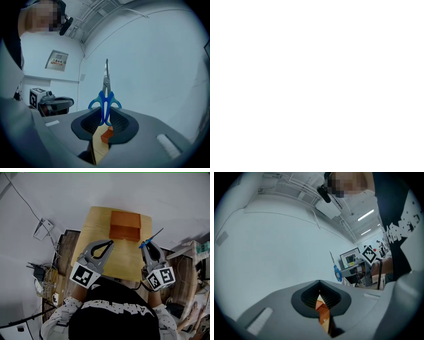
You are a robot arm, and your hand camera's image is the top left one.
How far does point <102, 69> lie from the point of view of this shot?
A: 2836 mm B: 1492 mm C: 785 mm
-> C
please estimate depth for point <89, 72>
A: 708 mm B: 470 mm C: 1066 mm D: 312 mm
-> C
Is it more than 300 mm from the camera to point <128, 65>?
A: No B: Yes
-> B
Estimate the camera's range to point <87, 82>.
A: 1056 mm B: 571 mm C: 1955 mm
-> A
Point <69, 71> is how far from the camera?
A: 1935 mm B: 1061 mm C: 3528 mm D: 582 mm
-> B
